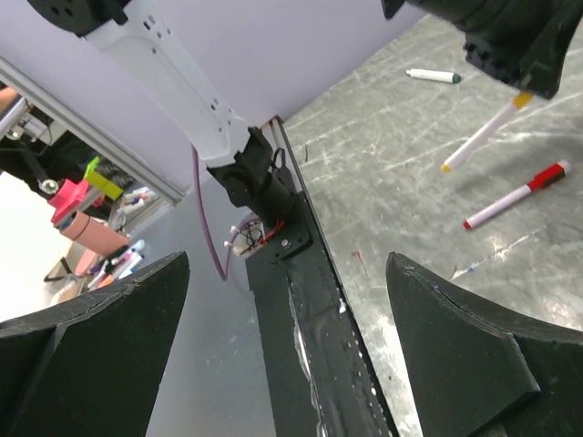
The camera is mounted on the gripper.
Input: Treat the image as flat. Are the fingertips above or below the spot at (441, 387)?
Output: Above.
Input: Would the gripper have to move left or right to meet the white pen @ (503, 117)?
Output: Right.
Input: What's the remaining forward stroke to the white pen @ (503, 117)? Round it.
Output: 0.23 metres.
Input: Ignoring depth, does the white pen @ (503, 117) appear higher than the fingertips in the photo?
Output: Yes.
